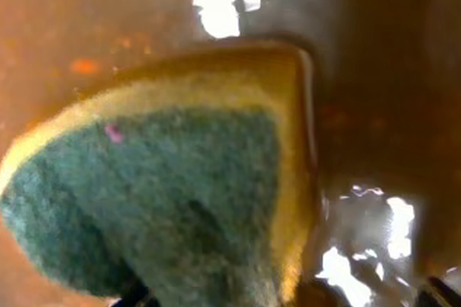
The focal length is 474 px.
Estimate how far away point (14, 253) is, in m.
0.112
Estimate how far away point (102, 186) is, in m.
0.078
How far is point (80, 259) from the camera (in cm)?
8.4
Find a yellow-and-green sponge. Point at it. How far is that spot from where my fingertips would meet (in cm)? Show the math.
Where the fingertips would meet: at (290, 301), depth ≈ 9.5 cm
Yellow-and-green sponge: at (165, 188), depth ≈ 7.7 cm
Forward = object depth - fingertip depth = 7.7 - 9.5 = -1.8 cm
Right of the fingertips ≈ -2.0 cm
Down from the fingertips ≈ -2.5 cm
Total distance = √(forward² + right² + down²) = √((-1.8)² + (-2.0)² + (-2.5)²) = 3.7 cm
